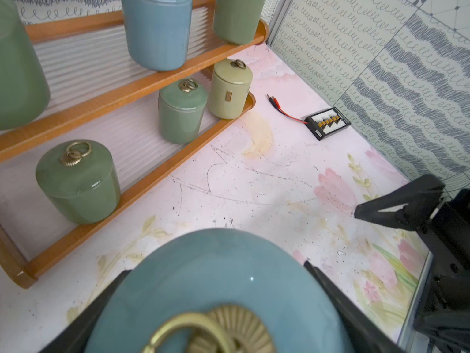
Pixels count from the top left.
[request] What is the length of the bottom-tier sage green canister @ [75, 170] at its widest or tallest, whichever is longer? A rough figure will do.
[reply] 0.10m.
[request] So how far away from us is the light blue tea canister @ [156, 5] in this picture? A rough figure will do.
[reply] 0.20m.
[request] If I'm looking through this camera, how far away is the bottom-tier sage green canister @ [75, 170]? A rough figure will do.
[reply] 0.22m.
